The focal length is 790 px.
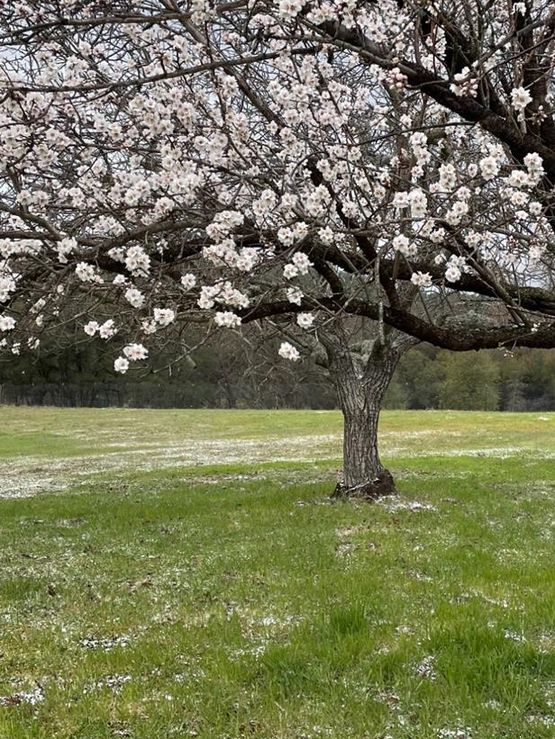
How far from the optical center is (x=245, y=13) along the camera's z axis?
570 centimetres

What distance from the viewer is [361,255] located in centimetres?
526

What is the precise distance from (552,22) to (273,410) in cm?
3908

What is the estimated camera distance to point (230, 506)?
11772 mm

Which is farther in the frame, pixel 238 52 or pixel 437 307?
pixel 437 307

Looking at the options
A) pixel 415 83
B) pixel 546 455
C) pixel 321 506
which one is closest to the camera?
pixel 415 83

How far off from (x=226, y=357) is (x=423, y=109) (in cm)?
1945

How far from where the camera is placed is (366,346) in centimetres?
1145

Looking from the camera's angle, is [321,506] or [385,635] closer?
[385,635]

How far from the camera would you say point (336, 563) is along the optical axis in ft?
25.5

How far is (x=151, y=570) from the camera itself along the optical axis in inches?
316

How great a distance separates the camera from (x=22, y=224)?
277 inches

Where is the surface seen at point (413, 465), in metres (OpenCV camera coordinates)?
(2.90, 2.02, 16.70)

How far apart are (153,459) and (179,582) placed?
515 inches

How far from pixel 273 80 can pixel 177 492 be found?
8310 mm

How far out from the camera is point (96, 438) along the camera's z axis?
89.6 feet

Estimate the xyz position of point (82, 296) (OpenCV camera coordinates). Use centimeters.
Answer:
(-154, -60, 646)

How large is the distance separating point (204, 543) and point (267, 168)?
5.01 meters

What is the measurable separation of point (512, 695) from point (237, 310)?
3060mm

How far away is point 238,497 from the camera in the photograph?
41.3 feet

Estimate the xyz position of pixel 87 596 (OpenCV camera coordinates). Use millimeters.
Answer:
(-1614, 1940, 7167)

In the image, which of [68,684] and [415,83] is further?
[68,684]

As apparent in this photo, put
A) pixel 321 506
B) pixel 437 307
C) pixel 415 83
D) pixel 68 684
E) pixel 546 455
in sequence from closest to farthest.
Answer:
pixel 415 83
pixel 68 684
pixel 437 307
pixel 321 506
pixel 546 455
